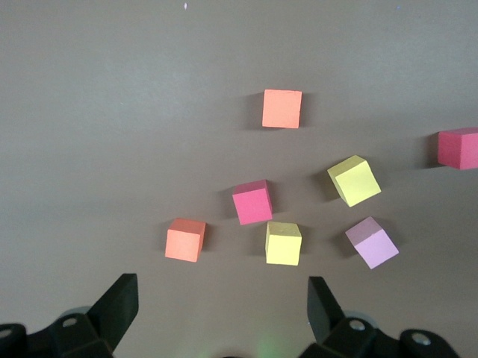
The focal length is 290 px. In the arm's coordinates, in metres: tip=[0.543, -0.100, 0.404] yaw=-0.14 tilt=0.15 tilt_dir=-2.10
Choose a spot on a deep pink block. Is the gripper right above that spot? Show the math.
Deep pink block: pixel (251, 198)
Spot straight below the gripper: (248, 166)
Offset right in the picture ≈ 0.007 m
Offset up in the picture ≈ -0.045 m
Picture right, in the arm's axes = (cos(yaw), sin(yaw)) = (cos(-0.14), sin(-0.14)) = (0.990, -0.140)
Picture up, in the arm's axes = (-sin(yaw), cos(yaw)) = (0.140, 0.990)
Move = offset right × picture right + offset up × picture up = 0.007 × (0.990, -0.140) + (-0.045) × (0.140, 0.990) = (0.001, -0.046) m
New position = tip + move = (0.543, -0.100) + (0.001, -0.046) = (0.544, -0.146) m
Distance to move = √(0.001² + (-0.046)²) = 0.046 m
Lined up (within 0.02 m)? 0.046 ≥ 0.02, so no
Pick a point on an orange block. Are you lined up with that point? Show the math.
Orange block: pixel (184, 239)
Spot straight below the gripper: (248, 166)
Offset right in the picture ≈ -0.119 m
Offset up in the picture ≈ -0.128 m
Picture right, in the arm's axes = (cos(yaw), sin(yaw)) = (cos(-0.14), sin(-0.14)) = (0.990, -0.140)
Picture up, in the arm's axes = (-sin(yaw), cos(yaw)) = (0.140, 0.990)
Move = offset right × picture right + offset up × picture up = -0.119 × (0.990, -0.140) + (-0.128) × (0.140, 0.990) = (-0.136, -0.110) m
New position = tip + move = (0.543, -0.100) + (-0.136, -0.110) = (0.407, -0.210) m
Distance to move = √((-0.136)² + (-0.110)²) = 0.175 m
Lined up (within 0.02 m)? 0.175 ≥ 0.02, so no
